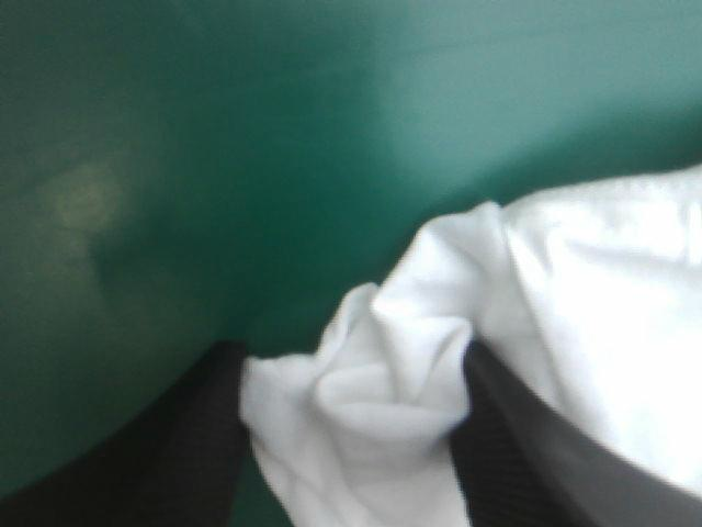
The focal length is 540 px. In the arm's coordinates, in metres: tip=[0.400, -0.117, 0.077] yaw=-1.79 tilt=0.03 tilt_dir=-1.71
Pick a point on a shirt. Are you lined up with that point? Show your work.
Shirt: at (378, 383)
Where the gripper would land: (353, 378)
Error right in the picture ≈ 0.005 m
Error up in the picture ≈ 0.001 m
Picture right, in the arm's axes = (cos(yaw), sin(yaw)) = (cos(-1.79), sin(-1.79)) = (-0.217, -0.976)
Picture up, in the arm's axes = (-sin(yaw), cos(yaw)) = (0.976, -0.217)
Move = error right × picture right + error up × picture up = 0.005 × (-0.217, -0.976) + 0.001 × (0.976, -0.217) = (0.000, -0.005) m
New position = tip + move = (0.400, -0.117) + (0.000, -0.005) = (0.400, -0.122) m
Length of the move = √(0.000² + (-0.005)²) = 0.005 m
Lined up (within 0.02 m)? 0.005 < 0.02, so yes
